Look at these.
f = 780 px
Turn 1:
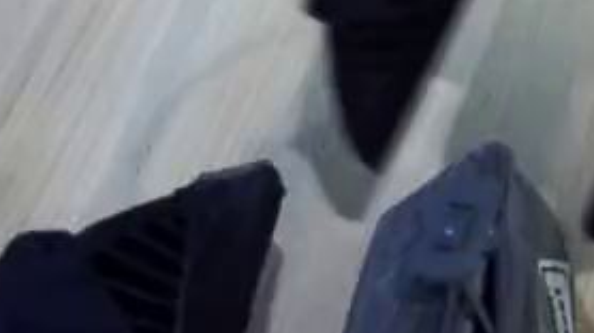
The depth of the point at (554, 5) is 324 millimeters.
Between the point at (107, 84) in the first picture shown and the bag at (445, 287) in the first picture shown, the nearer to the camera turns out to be the bag at (445, 287) in the first picture shown.
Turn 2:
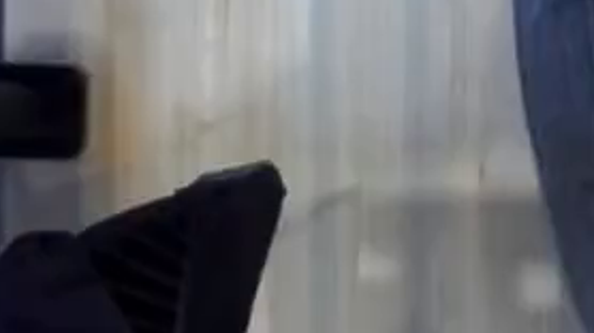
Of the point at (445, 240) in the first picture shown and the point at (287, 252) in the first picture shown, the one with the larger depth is the point at (287, 252) in the first picture shown.
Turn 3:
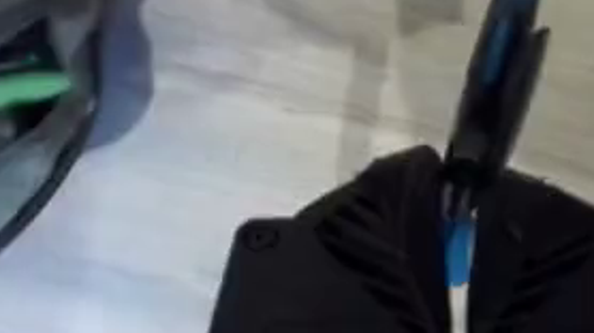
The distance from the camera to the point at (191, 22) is 279 millimeters.
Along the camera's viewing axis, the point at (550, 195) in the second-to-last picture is 350 millimeters out.
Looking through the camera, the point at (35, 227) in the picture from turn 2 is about 422 millimeters away.
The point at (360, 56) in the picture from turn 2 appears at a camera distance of 387 millimeters.
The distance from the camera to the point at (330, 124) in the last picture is 292 millimeters.
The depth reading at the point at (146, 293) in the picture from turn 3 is 350 millimeters.
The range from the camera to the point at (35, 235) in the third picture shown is 341 millimeters.
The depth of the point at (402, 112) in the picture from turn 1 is 215 millimeters.
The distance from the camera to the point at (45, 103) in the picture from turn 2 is 404 millimeters.
